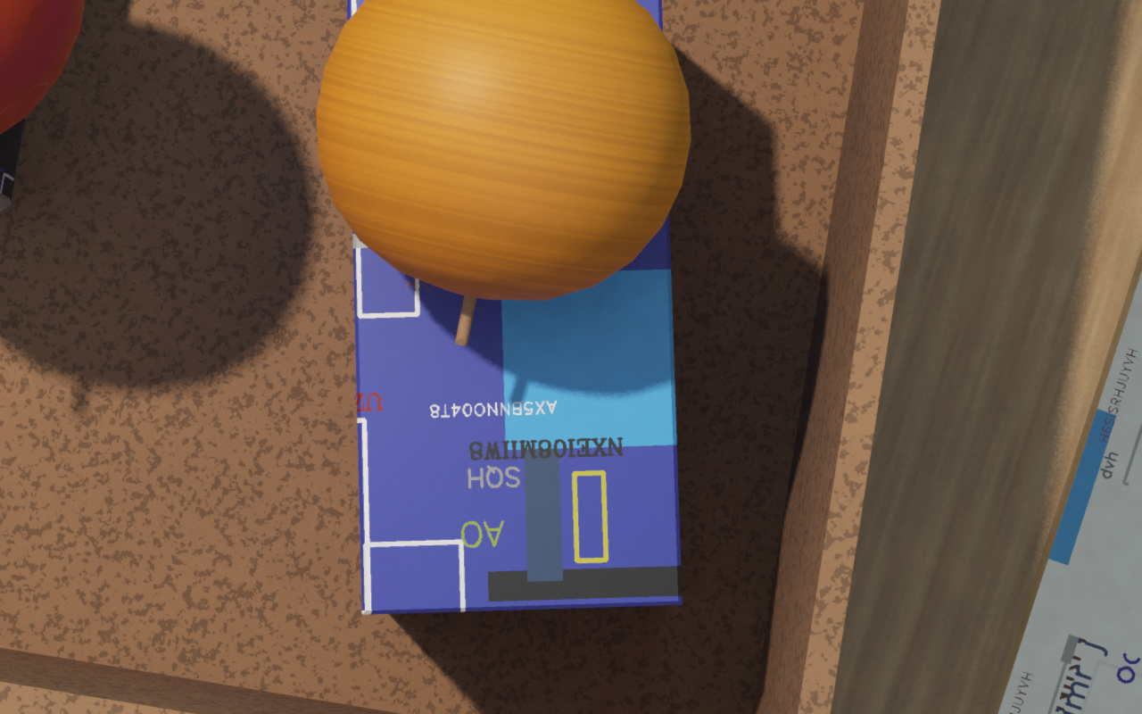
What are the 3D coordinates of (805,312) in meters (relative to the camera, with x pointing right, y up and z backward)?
(0.055, 0.010, -0.667)

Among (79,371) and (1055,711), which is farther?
(1055,711)

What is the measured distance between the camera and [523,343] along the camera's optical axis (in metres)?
0.588

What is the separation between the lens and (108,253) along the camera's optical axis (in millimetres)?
668

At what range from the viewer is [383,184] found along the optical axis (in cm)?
52.8

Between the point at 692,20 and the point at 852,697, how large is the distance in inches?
6.40

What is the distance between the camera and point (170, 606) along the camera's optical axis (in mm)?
662

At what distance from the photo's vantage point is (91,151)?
2.198 feet

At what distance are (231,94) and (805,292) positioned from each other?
142mm

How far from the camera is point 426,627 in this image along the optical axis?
0.661 m

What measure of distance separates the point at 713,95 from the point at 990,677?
150mm

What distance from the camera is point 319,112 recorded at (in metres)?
0.545

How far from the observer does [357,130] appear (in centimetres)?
53.0

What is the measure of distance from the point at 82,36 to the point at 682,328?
0.515 feet

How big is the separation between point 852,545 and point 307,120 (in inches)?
7.60

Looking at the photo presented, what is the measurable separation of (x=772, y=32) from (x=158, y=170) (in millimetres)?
148

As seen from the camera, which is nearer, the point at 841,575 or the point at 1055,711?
the point at 841,575

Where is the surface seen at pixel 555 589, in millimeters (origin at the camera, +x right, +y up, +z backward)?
(-3, -47, -584)

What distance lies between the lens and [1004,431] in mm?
668

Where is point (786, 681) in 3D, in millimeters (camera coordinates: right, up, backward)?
(44, -66, -581)

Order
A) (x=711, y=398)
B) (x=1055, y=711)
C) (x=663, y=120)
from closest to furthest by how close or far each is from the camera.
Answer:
(x=663, y=120), (x=711, y=398), (x=1055, y=711)

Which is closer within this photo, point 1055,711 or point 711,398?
point 711,398

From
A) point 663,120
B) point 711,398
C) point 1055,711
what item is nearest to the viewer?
point 663,120
